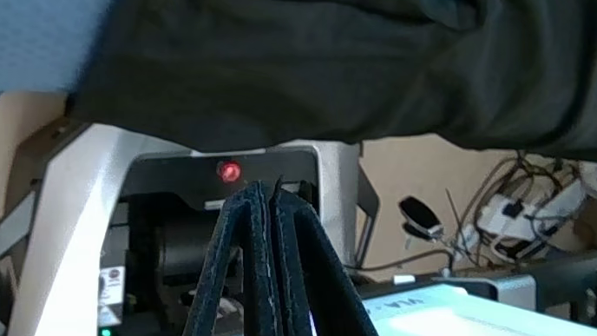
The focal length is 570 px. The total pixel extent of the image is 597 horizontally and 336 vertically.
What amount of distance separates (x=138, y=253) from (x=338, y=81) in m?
0.530

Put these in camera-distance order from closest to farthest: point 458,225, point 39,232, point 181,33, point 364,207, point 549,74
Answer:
point 181,33, point 549,74, point 39,232, point 364,207, point 458,225

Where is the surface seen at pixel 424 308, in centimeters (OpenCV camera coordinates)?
(10.1, 11.5, 46.7)

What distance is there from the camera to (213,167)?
743 millimetres

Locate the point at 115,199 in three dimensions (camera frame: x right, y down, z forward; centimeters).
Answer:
(-22.9, 3.8, 67.7)

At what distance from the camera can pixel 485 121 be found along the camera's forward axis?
43.3 centimetres

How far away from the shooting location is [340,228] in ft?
2.860

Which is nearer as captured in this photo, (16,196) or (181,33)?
(181,33)

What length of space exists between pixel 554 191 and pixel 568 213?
0.303 ft

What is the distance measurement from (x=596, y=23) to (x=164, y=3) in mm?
283

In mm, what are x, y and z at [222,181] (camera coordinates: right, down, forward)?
(-105, 18, 757)

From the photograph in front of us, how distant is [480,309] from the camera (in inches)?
18.34

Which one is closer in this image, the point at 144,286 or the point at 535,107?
the point at 535,107

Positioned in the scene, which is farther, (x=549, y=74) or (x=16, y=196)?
(x=16, y=196)

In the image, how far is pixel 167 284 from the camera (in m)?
0.785

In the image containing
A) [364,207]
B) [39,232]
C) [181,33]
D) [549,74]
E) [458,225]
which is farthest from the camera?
[458,225]

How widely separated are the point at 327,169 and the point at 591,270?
0.353 meters

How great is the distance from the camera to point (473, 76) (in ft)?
1.250

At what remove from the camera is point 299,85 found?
33.5 centimetres

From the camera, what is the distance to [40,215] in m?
0.653

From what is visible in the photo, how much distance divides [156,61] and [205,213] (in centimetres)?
52.1

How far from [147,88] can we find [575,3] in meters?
0.274

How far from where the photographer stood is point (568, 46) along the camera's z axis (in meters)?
0.413
